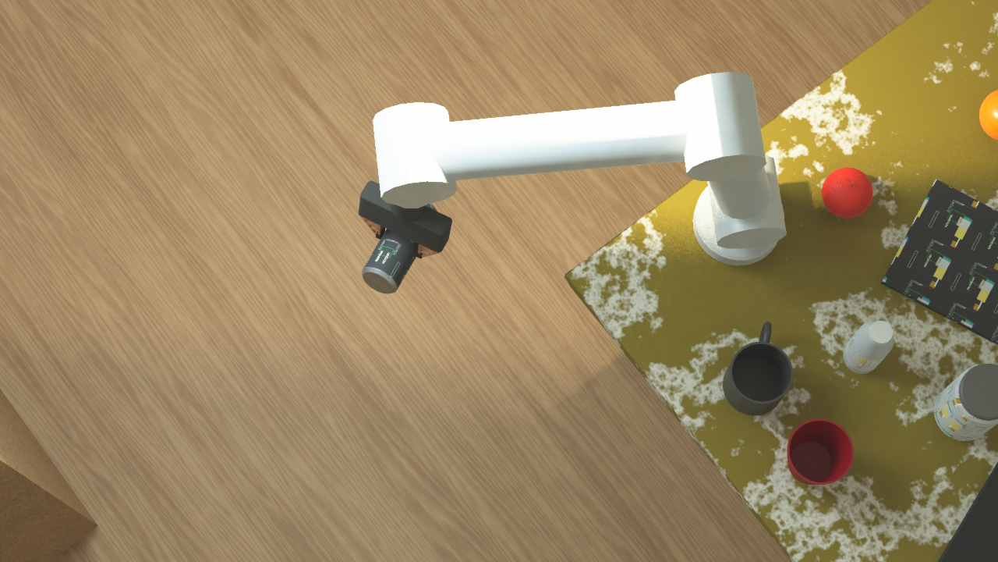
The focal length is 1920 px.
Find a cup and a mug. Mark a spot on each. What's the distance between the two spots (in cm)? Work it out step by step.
Cup: pixel (819, 452), depth ≈ 257.9 cm
Mug: pixel (758, 376), depth ≈ 260.6 cm
Difference in the image plane ≈ 12.8 cm
Depth difference = 260.6 − 257.9 = 2.7 cm
Total distance = √(difference in the image plane² + depth difference²) = √(12.8² + 2.7²) = 13.1 cm
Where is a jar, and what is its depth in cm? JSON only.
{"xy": [969, 403], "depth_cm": 244.9}
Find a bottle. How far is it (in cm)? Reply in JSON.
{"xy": [868, 346], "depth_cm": 250.4}
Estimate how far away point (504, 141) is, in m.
2.301
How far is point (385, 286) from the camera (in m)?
2.536
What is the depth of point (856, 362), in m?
2.568
